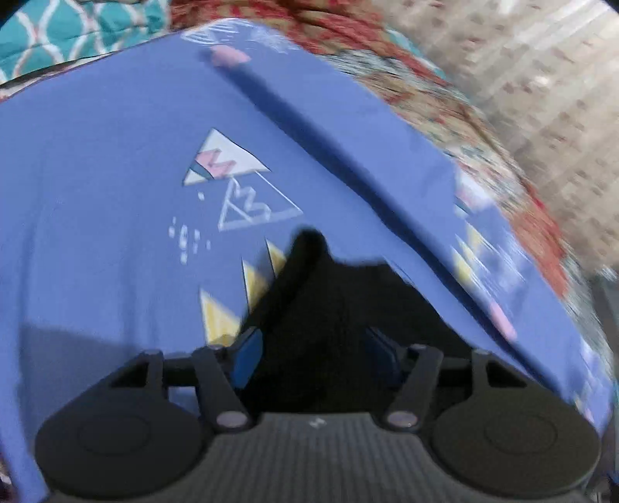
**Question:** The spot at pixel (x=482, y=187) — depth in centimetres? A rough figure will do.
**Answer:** 41 centimetres

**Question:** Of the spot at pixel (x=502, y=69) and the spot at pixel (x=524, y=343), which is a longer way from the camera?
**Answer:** the spot at pixel (x=502, y=69)

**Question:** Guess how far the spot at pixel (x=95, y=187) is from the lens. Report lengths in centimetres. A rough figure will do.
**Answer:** 17 centimetres

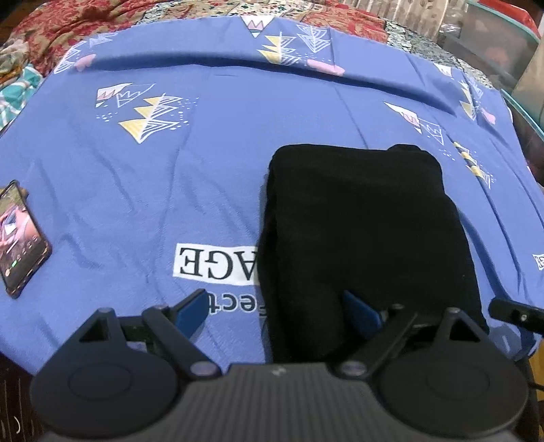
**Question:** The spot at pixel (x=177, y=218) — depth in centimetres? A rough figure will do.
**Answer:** 22 centimetres

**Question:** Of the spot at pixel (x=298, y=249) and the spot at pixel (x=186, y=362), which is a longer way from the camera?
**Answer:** the spot at pixel (x=298, y=249)

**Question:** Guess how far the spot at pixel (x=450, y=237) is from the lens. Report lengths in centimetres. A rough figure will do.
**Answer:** 18 centimetres

